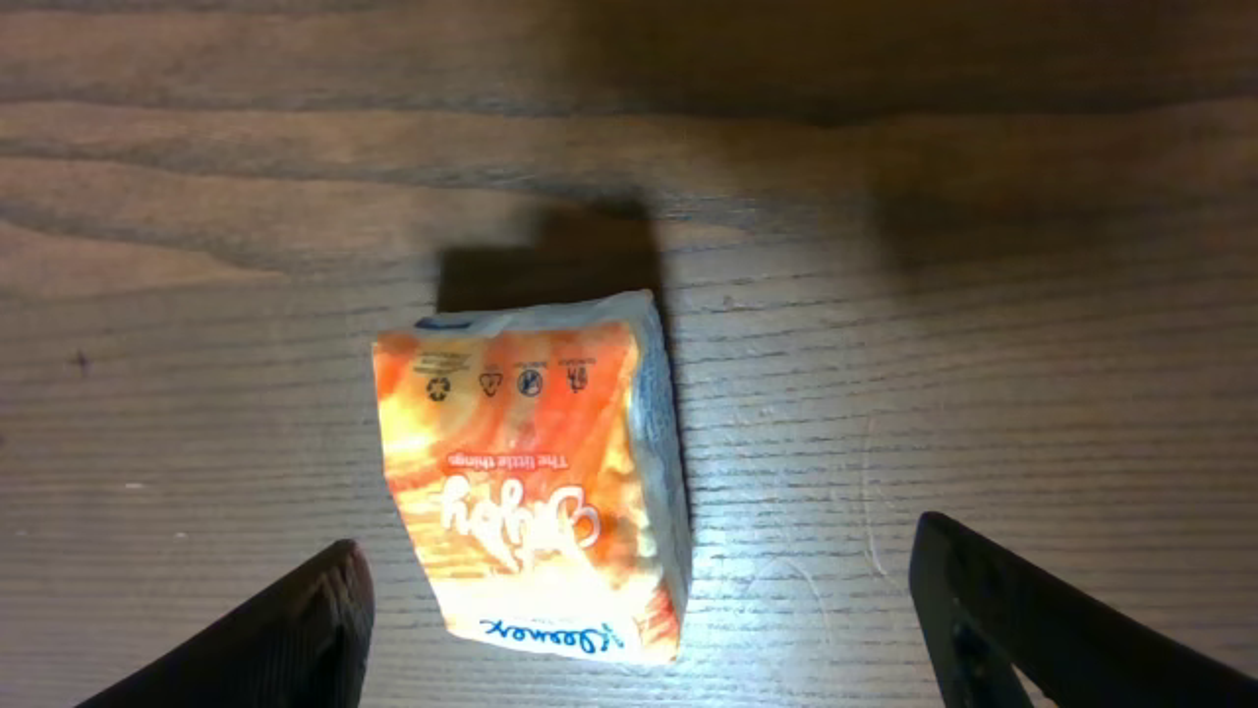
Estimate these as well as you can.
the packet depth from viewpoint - 111 millimeters
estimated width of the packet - 56 millimeters
